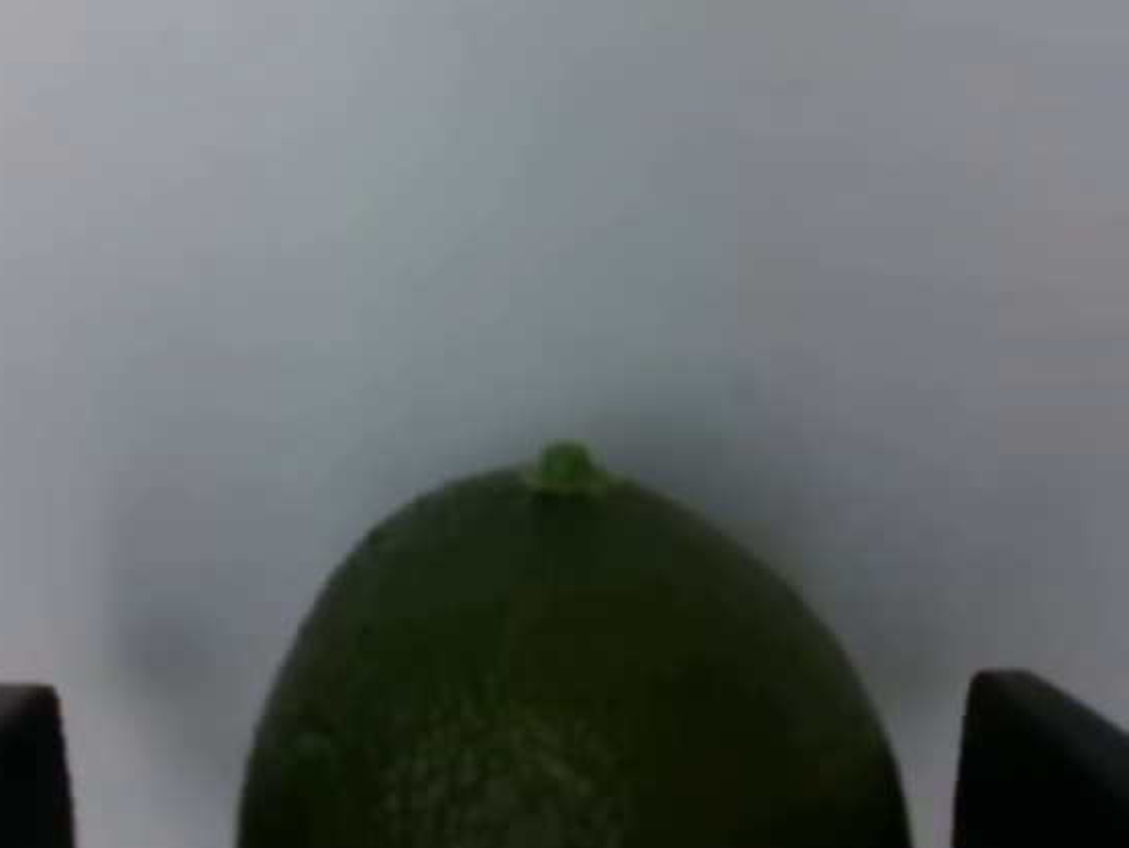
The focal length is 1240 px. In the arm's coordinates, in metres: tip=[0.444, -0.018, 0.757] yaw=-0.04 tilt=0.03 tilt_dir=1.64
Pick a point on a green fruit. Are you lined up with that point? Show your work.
Green fruit: at (569, 718)
Spot straight below the gripper: (495, 595)
Error right in the image ≈ 0.002 m
Error up in the image ≈ 0.019 m, ignoring height (the point only appears below the landing spot because of the viewpoint)
Image right, in the arm's axes = (cos(yaw), sin(yaw)) = (cos(-0.04), sin(-0.04)) = (0.999, -0.040)
Image up, in the arm's axes = (-sin(yaw), cos(yaw)) = (0.040, 0.999)
Move = error right × image right + error up × image up = 0.002 × (0.999, -0.040) + 0.019 × (0.040, 0.999) = (0.003, 0.019) m
New position = tip + move = (0.444, -0.018) + (0.003, 0.019) = (0.447, 0.001) m
Distance to move = √(0.003² + 0.019²) = 0.019 m
Lined up (within 0.02 m)? 0.019 < 0.02, so yes
